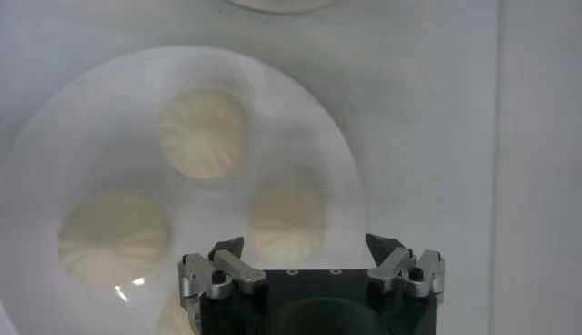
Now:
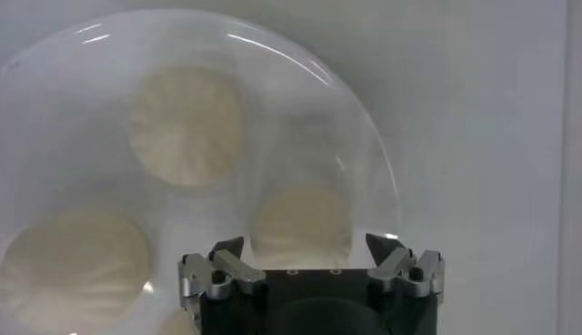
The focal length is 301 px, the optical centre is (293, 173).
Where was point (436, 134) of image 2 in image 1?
[395, 148]
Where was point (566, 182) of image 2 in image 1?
[496, 190]
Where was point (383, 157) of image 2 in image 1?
[351, 164]
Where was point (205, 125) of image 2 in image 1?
[216, 134]
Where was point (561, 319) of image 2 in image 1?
[493, 299]
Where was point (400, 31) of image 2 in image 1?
[367, 68]
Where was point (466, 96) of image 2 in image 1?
[418, 120]
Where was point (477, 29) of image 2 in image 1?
[427, 69]
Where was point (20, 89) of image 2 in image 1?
[83, 102]
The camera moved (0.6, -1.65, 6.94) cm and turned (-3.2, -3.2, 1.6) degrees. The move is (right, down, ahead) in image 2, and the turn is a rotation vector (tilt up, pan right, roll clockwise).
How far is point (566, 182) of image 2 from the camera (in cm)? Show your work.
Match in image 1: (496, 190)
Lens distortion: small
Corrected for the turn = (496, 190) rotated by (3.2, 3.2, -1.6) degrees = (521, 167)
Parallax in x = 521 − 566 = -45 px
Pixels from centre = 521 − 293 = 228 px
Depth = (focal length × move right − pixels from centre × move ahead) / parallax = (301 × 0.6 − 228 × 6.94) / (-45) = (180.6 − 1582.32) / (-45) = -1401.72 / (-45) = 31.1 cm
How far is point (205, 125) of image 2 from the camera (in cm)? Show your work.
Match in image 1: (216, 134)
Lens distortion: small
Corrected for the turn = (216, 134) rotated by (3.2, 3.2, -1.6) degrees = (232, 119)
Parallax in x = 232 − 205 = 27 px
Pixels from centre = 232 − 293 = -61 px
Depth = (focal length × move right − pixels from centre × move ahead) / parallax = (301 × 0.6 − (-61) × 6.94) / 27 = (180.6 − (-423.34)) / 27 = 603.94 / 27 = 22.4 cm
